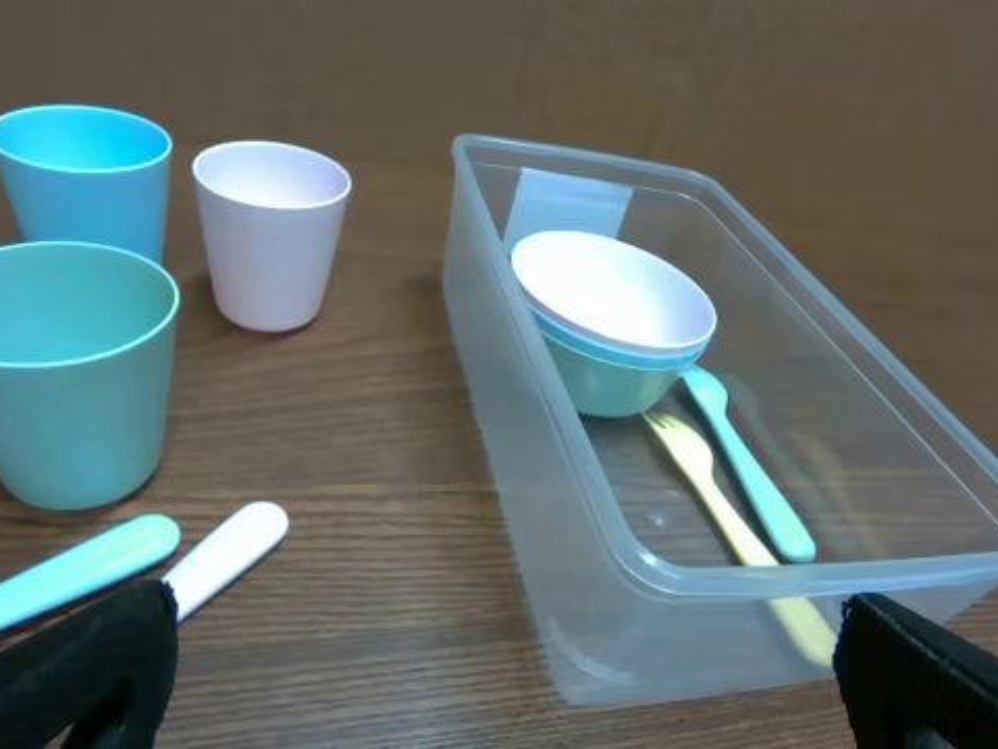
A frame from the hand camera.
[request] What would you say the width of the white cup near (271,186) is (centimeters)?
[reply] 6.4 cm
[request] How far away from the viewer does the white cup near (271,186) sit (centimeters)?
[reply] 37.1 cm
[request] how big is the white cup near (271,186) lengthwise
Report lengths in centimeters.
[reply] 10.1 cm
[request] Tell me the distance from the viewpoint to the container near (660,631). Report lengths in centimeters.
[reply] 20.5 cm
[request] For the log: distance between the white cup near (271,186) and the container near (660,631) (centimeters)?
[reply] 30.4 cm
